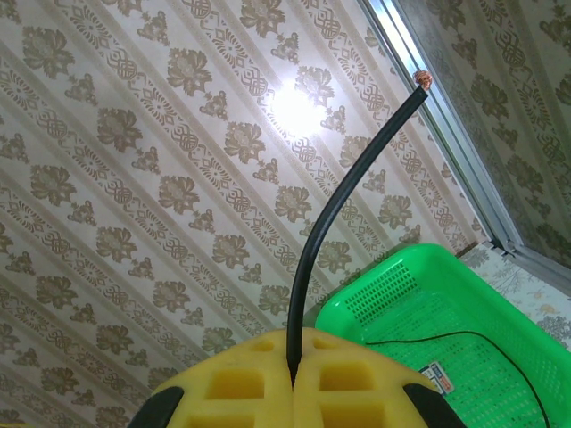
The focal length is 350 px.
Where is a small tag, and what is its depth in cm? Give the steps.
Location: (433, 369)
Edges: (427, 365), (452, 390)
Apparent size = sqrt((452 - 427)^2 + (390 - 365)^2) = 35 px
Actual size ≈ 4.9 cm
Depth = focal length * actual size / apparent size = 350 * 4.9 / 35 = 49.0 cm
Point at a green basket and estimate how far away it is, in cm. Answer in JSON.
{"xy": [421, 293], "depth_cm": 64.9}
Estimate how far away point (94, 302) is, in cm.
62.1
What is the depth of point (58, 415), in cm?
68.6
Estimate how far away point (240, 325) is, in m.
0.68
